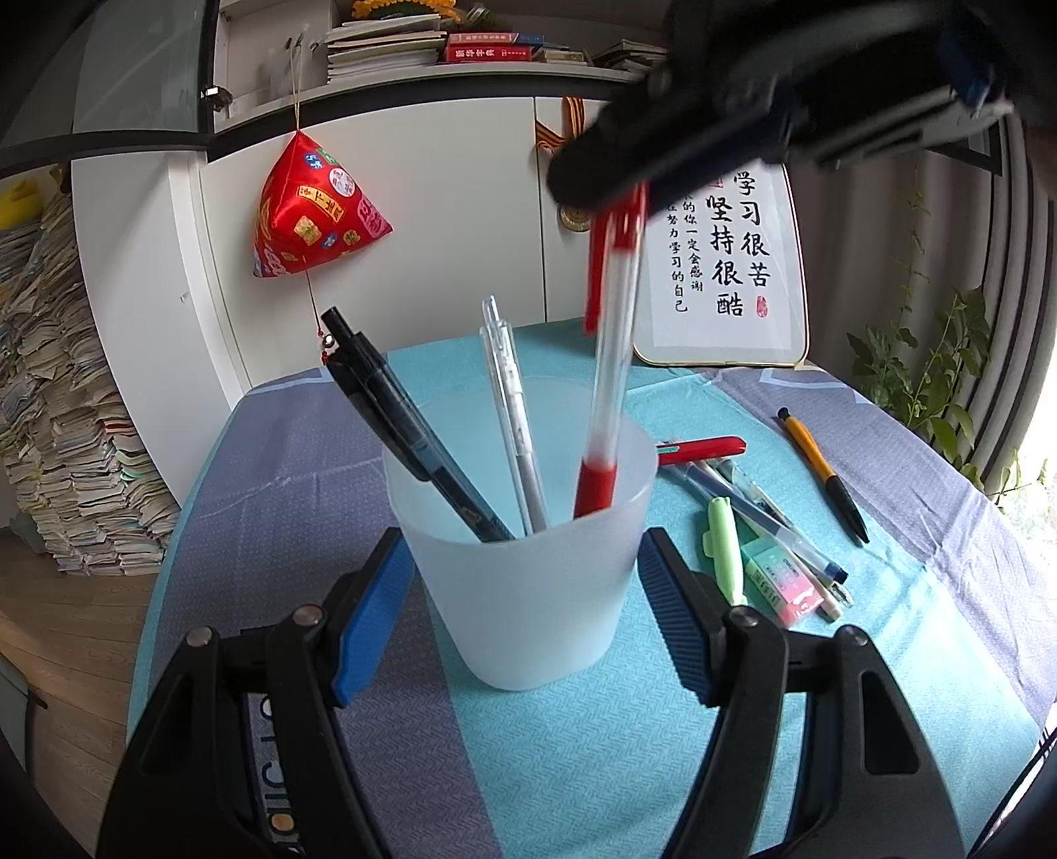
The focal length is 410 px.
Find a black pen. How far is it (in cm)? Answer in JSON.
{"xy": [410, 436], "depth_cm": 10.8}
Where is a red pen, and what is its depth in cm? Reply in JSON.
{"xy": [611, 344], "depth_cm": 9.3}
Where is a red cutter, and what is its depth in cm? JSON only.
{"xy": [699, 450], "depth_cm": 22.2}
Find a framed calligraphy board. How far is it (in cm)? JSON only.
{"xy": [719, 264], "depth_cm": 32.3}
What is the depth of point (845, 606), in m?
0.139
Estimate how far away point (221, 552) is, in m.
0.183
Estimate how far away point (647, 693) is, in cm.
12.7
